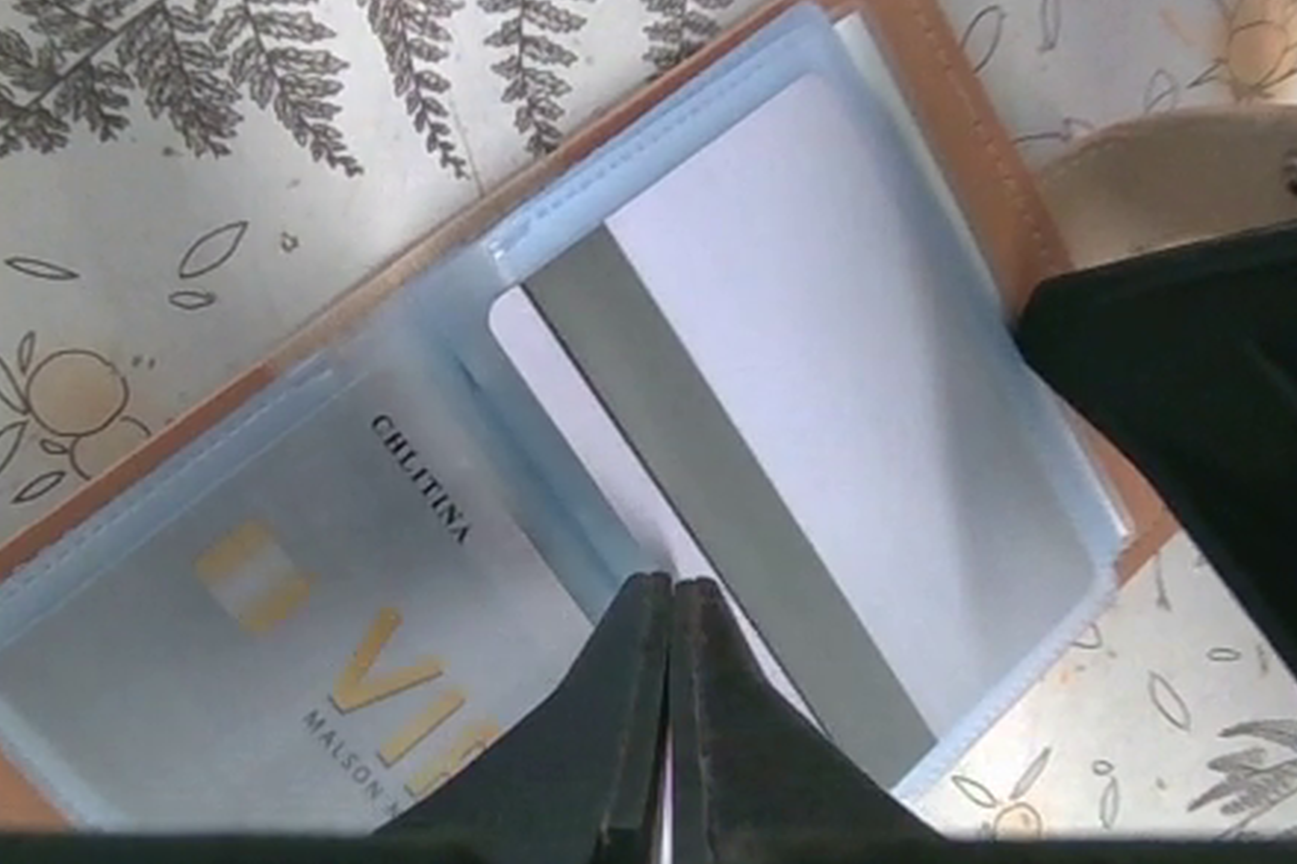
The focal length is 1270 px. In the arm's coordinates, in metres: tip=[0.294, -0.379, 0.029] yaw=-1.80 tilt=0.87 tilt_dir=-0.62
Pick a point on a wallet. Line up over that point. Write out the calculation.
Wallet: pixel (673, 373)
Where the gripper would land: (611, 572)
Error right in the picture ≈ 0.004 m
Error up in the picture ≈ 0.027 m
Picture right, in the arm's axes = (cos(yaw), sin(yaw)) = (cos(-1.80), sin(-1.80)) = (-0.227, -0.974)
Picture up, in the arm's axes = (-sin(yaw), cos(yaw)) = (0.974, -0.227)
Move = error right · picture right + error up · picture up = 0.004 · (-0.227, -0.974) + 0.027 · (0.974, -0.227) = (0.025, -0.010) m
Goal = tip + move = (0.294, -0.379) + (0.025, -0.010) = (0.319, -0.389) m
Length of the move = √(0.025² + (-0.010)²) = 0.027 m
Already lined up (within 0.02 m)? 0.027 ≥ 0.02, so no
